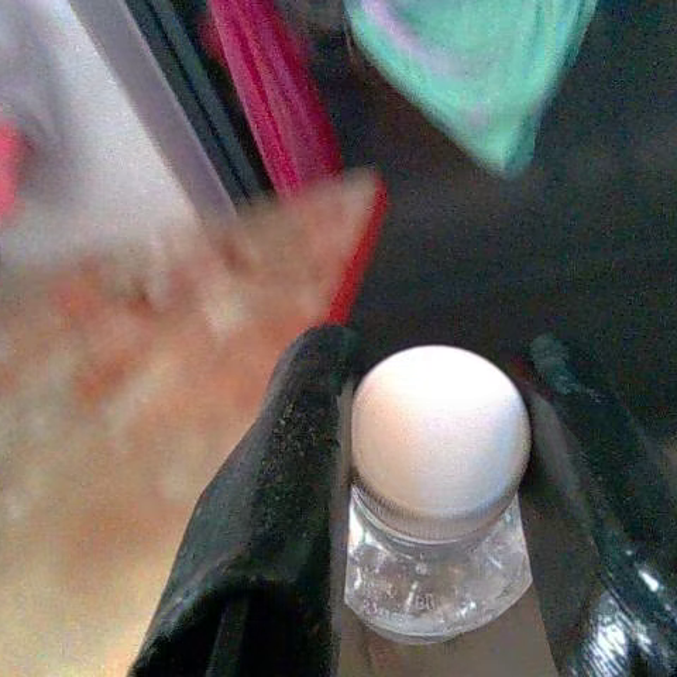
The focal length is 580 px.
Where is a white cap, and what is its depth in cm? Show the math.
Position in the image: (440, 429)
Opposite edges: (440, 346), (440, 540)
Apparent size = 540 - 346 = 194 px
Real size ~ 2.9 cm
Distance = focal length * real size / apparent size = 580 * 2.9 / 194 = 8.7 cm
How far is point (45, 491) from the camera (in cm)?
30.8
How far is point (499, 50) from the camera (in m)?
0.51
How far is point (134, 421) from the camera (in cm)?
33.3
